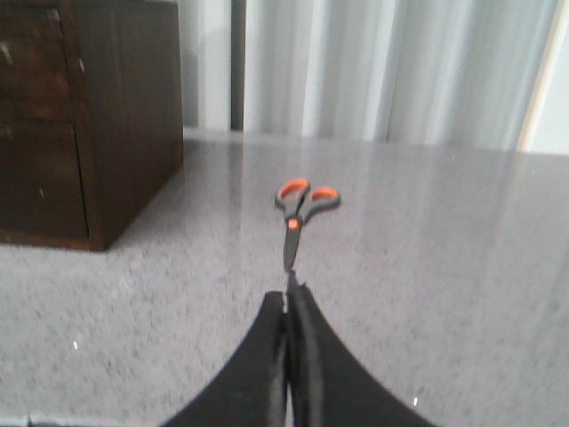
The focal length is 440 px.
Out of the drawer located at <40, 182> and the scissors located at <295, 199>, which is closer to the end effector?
drawer
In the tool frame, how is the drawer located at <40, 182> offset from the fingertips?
208 mm left, then 44 mm down, then 255 mm forward
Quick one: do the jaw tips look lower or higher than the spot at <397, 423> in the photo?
higher
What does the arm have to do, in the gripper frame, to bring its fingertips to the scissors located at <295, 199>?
10 mm right, then 107 mm down, then 389 mm forward
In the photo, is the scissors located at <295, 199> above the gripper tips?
yes
